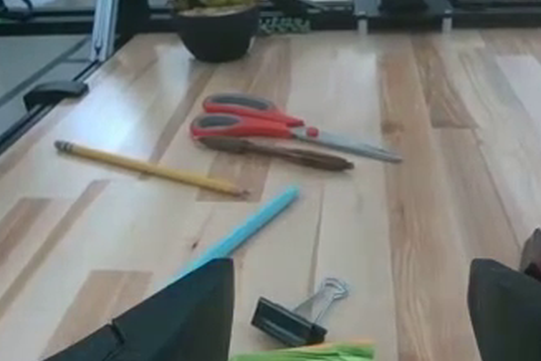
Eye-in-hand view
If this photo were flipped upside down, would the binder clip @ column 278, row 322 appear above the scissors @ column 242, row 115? yes
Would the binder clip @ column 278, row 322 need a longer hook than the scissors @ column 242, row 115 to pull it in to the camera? no
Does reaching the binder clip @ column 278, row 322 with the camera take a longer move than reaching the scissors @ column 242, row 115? no
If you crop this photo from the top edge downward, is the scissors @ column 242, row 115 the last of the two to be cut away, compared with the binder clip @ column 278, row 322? no
